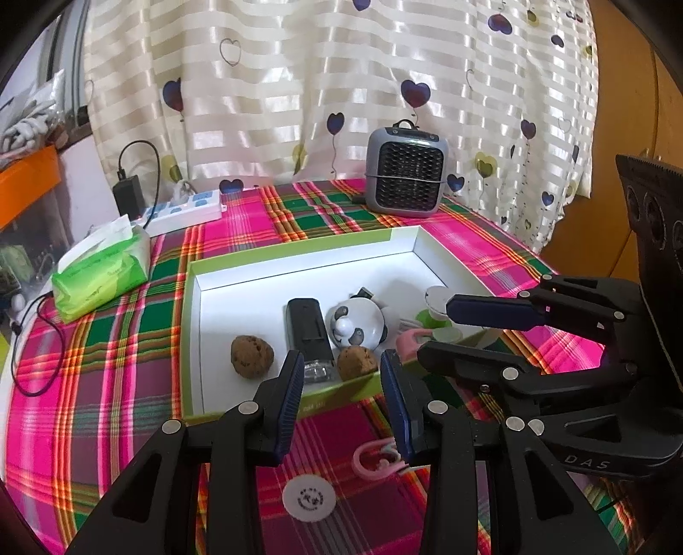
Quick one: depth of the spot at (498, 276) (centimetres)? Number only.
28.0
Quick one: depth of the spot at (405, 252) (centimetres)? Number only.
29.6
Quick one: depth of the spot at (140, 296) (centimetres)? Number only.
21.9
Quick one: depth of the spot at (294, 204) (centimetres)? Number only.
40.2
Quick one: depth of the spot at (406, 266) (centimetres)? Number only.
27.6
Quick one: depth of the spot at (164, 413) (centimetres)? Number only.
13.6
